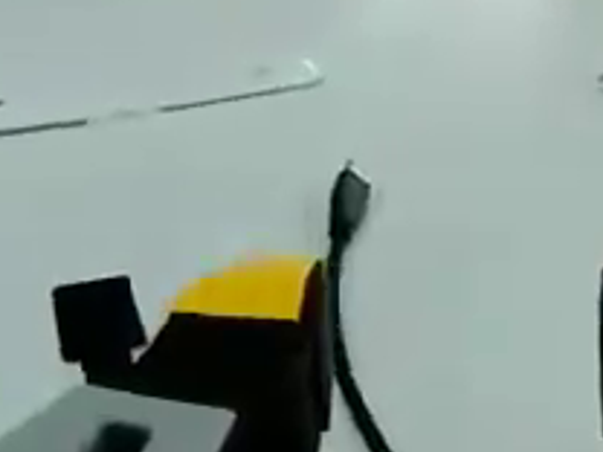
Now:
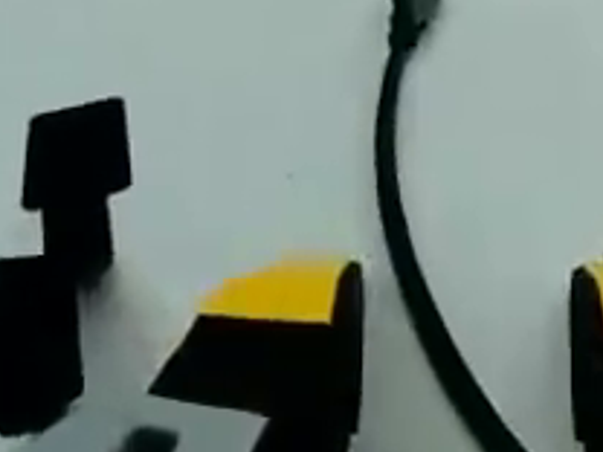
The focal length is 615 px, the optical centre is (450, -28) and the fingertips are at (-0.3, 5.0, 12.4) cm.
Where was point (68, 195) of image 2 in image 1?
[99, 351]
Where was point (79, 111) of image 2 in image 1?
[95, 284]
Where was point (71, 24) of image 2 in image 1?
[66, 207]
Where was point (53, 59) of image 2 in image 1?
[48, 242]
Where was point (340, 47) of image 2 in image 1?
[285, 239]
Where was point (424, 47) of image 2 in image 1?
[358, 239]
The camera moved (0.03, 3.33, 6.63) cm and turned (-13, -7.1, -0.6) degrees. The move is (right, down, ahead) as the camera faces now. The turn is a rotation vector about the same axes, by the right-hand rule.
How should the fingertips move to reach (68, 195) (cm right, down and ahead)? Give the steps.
In image 1: (99, 351)
Lens distortion: too large to triangulate
Estimated depth ≈ 13.5 cm
Right of the camera ≈ -10.4 cm
Down from the camera ≈ 6.1 cm
From the fingertips = (right, down, depth) - fingertips = (-10.4, 6.1, 13.5) - (-0.3, 5.0, 12.4) = (-10.1, 1.1, 1.1) cm
Would closing now pinch that exact spot? no
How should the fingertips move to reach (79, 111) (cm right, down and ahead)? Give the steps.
In image 1: (95, 284)
Lens distortion: too large to triangulate
Estimated depth ≈ 16.8 cm
Right of the camera ≈ -11.9 cm
Down from the camera ≈ 4.5 cm
From the fingertips = (right, down, depth) - fingertips = (-11.9, 4.5, 16.8) - (-0.3, 5.0, 12.4) = (-11.6, -0.5, 4.4) cm
Would closing now pinch that exact spot? no
